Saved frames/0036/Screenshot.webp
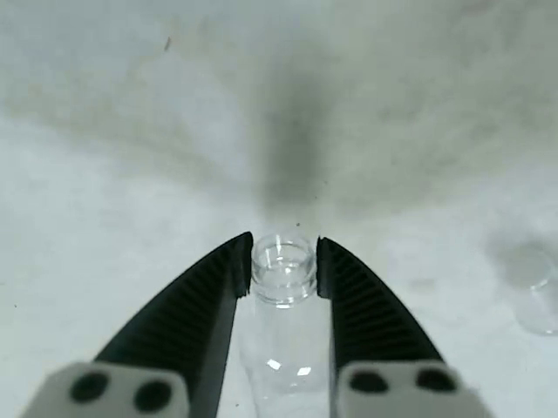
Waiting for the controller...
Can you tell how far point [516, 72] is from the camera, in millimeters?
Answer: 124
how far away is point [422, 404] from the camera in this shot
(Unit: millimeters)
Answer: 71
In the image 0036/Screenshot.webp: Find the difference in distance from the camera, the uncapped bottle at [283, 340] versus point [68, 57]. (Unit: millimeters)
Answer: 83
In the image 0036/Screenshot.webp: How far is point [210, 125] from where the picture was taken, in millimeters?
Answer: 121
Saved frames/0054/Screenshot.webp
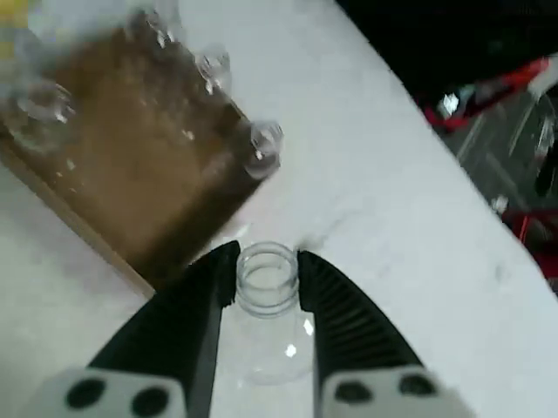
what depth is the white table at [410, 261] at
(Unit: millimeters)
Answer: 469
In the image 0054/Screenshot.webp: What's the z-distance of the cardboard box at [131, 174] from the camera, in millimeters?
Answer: 349
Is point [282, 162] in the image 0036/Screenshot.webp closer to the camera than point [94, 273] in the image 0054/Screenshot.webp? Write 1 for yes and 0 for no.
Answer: 1
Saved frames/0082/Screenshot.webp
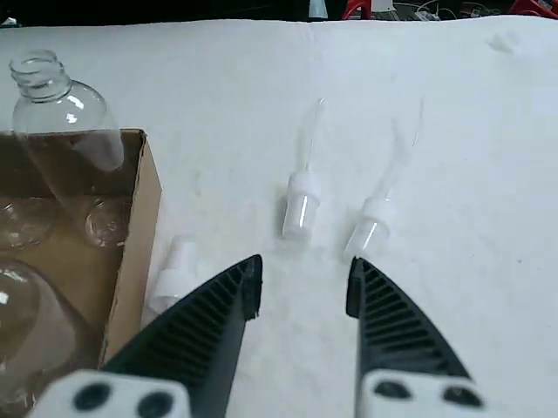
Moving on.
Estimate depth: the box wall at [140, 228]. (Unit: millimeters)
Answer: 213
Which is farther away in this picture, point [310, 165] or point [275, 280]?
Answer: point [310, 165]
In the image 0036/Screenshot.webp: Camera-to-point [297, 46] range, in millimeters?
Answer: 111
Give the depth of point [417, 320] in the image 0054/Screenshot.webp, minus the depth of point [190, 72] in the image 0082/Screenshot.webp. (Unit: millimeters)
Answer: 90
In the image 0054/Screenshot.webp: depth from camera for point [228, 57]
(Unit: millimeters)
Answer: 435
